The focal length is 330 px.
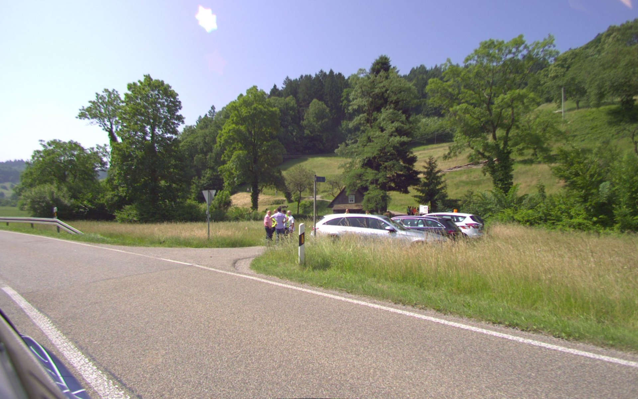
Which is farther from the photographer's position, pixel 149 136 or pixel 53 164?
pixel 53 164

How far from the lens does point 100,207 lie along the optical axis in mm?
47453

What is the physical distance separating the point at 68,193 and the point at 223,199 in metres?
22.5

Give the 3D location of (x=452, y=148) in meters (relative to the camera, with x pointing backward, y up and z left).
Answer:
(-41.51, 6.08, -17.37)

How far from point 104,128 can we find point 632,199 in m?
56.3

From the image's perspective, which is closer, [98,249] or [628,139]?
[98,249]

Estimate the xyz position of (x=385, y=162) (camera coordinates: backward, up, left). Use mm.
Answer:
(-43124, 4526, -9278)

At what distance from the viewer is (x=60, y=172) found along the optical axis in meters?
51.7

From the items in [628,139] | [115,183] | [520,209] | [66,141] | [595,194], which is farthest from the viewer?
[628,139]

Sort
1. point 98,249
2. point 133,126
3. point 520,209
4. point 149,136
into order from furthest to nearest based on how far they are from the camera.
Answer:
point 149,136
point 133,126
point 520,209
point 98,249

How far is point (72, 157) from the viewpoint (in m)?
50.5

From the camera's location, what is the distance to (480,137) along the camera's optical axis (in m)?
41.1

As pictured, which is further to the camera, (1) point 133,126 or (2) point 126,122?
(2) point 126,122

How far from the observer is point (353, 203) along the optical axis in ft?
156

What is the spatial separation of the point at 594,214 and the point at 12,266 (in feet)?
99.3

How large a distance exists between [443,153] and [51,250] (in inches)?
1621

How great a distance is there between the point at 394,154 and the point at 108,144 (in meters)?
39.9

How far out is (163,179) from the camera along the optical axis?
42.6 m

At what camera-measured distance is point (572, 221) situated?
2255 cm

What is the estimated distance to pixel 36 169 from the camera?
47.3 metres

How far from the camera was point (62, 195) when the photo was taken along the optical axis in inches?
1816

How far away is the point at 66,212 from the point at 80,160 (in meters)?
12.3

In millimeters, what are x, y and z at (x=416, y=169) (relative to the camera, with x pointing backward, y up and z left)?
(-44965, 3803, -13946)
